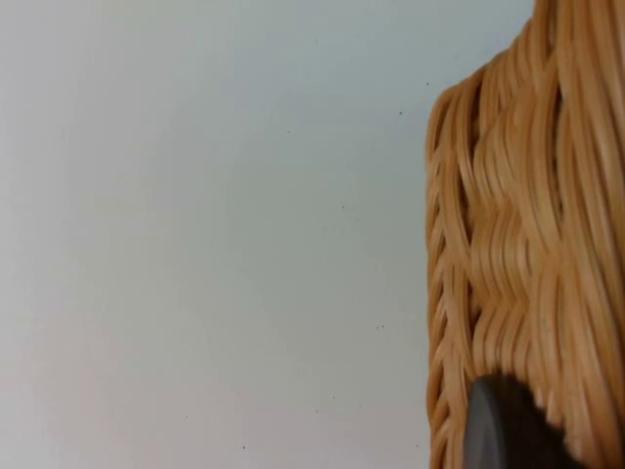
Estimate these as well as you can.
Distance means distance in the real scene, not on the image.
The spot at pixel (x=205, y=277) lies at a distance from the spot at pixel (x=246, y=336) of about 3.4 cm.
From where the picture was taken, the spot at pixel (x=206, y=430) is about 27.2 cm away.
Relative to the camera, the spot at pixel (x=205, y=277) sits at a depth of 28.3 cm.
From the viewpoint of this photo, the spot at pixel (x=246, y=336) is 28.3 cm away.
